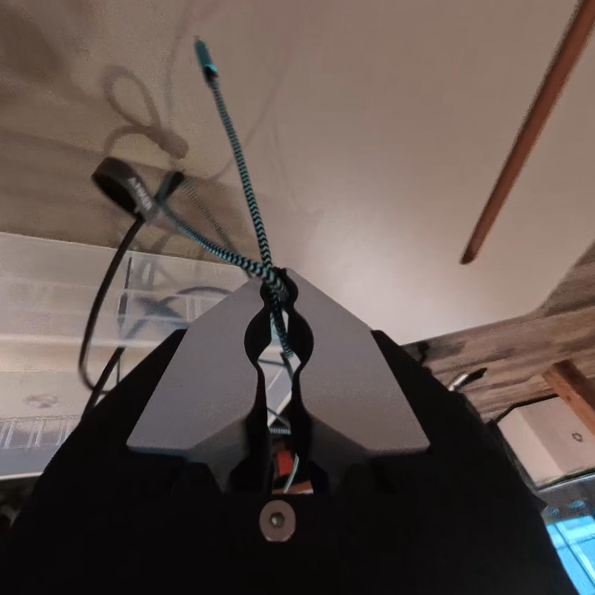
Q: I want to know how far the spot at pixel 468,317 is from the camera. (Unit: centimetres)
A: About 47.9 centimeters.
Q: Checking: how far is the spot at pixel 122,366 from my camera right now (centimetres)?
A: About 32.6 centimeters.
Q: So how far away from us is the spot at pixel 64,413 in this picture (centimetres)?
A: About 31.8 centimeters.
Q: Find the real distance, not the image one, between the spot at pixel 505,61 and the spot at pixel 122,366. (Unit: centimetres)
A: About 41.0 centimeters.
